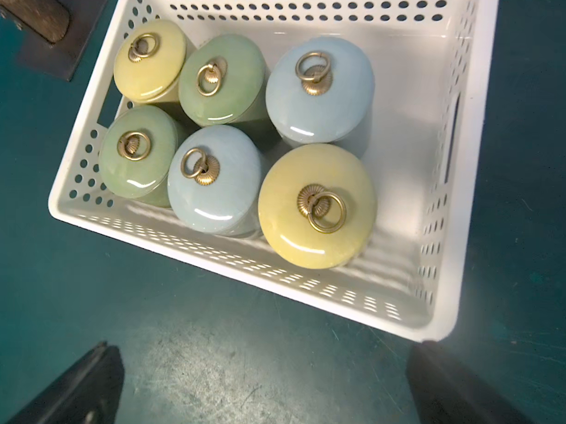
The basket at (411, 3), left or right of the fingertips, and how much, in inches? Around 5.2 inches right.
how far is the blue canister at (321, 86) off the gripper centerline, left or right, in inches? It's 1.7 inches right.
Is the basket at (411, 3) beyond where the jaws end up after a 20 inches advance along their pointing direction? no
How much do I need to move up or down, in my own frame, to center the gripper on the basket at (411, 3), in inches? The basket at (411, 3) is 4.1 inches up.
Checking: how far is the blue canister at (321, 86) from my camera right now, in inches? 8.7 inches, roughly.
